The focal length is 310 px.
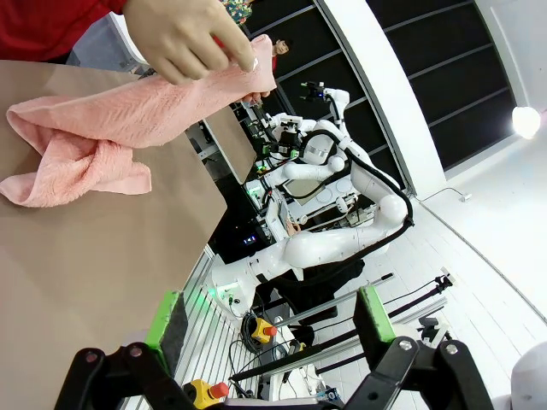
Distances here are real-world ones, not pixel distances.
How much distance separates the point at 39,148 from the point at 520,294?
2.869 meters

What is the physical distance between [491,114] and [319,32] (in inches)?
125.10

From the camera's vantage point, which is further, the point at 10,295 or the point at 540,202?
the point at 540,202

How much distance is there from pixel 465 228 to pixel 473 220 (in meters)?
0.166

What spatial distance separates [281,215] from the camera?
2.572 meters

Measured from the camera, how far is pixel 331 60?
13.974 ft

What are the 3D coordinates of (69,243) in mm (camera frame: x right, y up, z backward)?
(-316, -51, -410)

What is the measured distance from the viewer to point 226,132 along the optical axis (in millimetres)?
2207

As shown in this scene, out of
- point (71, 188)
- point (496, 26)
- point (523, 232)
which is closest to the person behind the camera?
point (71, 188)

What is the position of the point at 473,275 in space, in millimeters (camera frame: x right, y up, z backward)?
(1876, -611, -2423)

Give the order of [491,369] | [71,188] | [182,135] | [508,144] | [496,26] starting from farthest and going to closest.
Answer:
1. [508,144]
2. [496,26]
3. [491,369]
4. [182,135]
5. [71,188]

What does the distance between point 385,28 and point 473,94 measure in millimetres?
1788

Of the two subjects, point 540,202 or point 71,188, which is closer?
point 71,188

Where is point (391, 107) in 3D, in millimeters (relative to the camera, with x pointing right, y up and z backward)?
(1796, 1547, -4263)

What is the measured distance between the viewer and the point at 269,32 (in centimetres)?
411.7

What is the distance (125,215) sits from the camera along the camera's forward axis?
1.910ft

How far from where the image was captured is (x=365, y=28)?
385.1 centimetres

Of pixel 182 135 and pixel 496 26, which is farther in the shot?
pixel 496 26

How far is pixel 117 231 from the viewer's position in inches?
21.17

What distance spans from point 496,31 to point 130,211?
548.8 centimetres

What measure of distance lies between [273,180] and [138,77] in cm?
132.8

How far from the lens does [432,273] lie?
2.854 metres

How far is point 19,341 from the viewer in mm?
252
